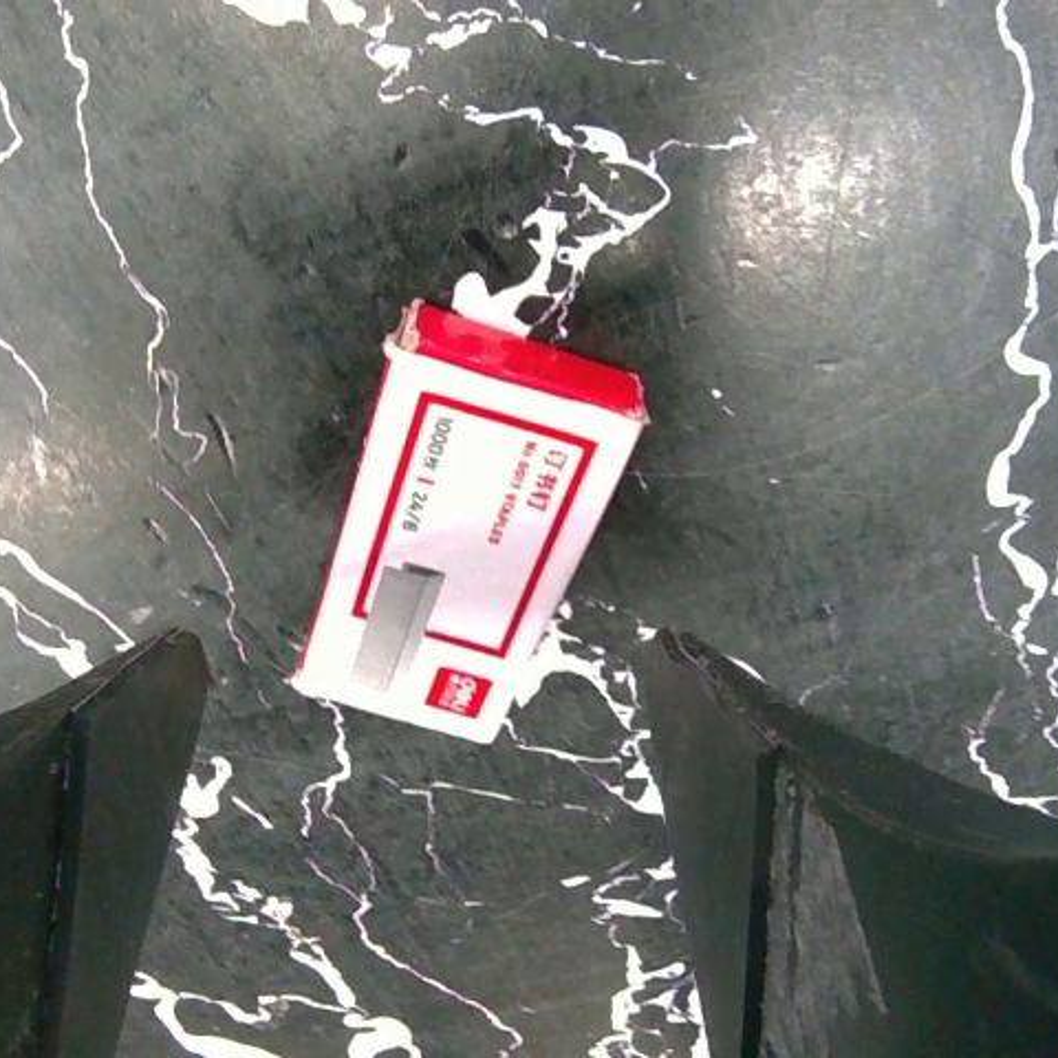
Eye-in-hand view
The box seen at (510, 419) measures 3.7 cm across.
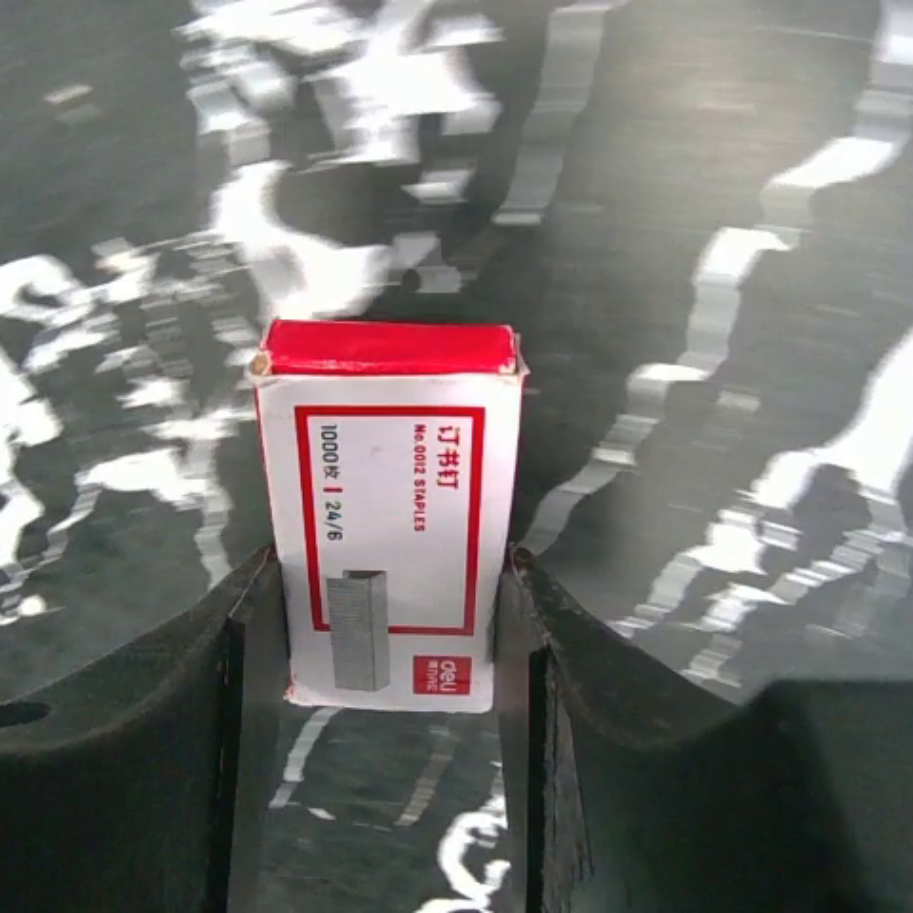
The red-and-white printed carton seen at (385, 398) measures 3.6 cm across.
